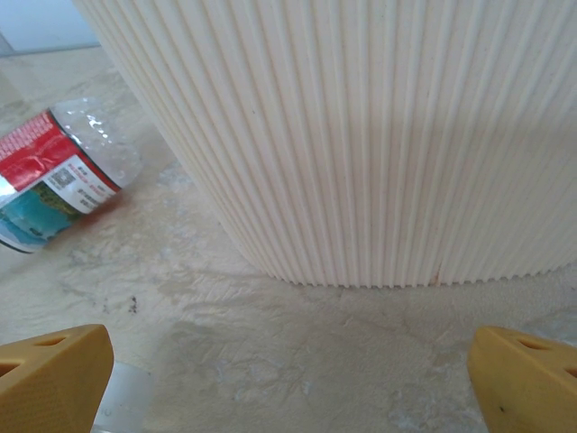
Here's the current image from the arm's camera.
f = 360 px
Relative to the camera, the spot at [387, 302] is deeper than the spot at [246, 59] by 86 millimetres.
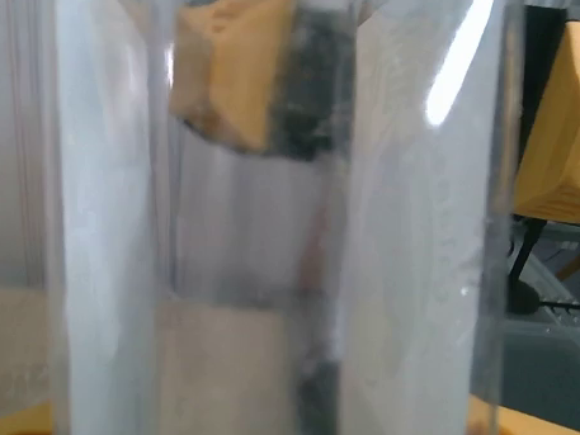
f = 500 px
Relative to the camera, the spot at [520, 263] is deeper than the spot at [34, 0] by 368 millimetres.
